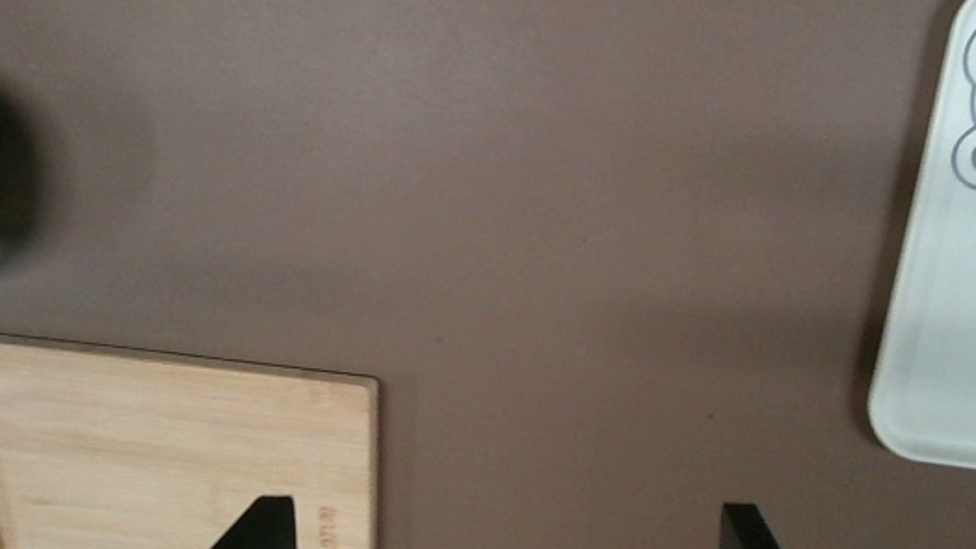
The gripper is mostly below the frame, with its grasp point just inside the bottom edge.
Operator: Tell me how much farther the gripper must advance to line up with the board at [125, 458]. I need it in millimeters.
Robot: It's 285 millimeters.
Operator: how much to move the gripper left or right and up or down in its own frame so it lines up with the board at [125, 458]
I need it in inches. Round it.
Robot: It's 10 inches left and 3 inches down.
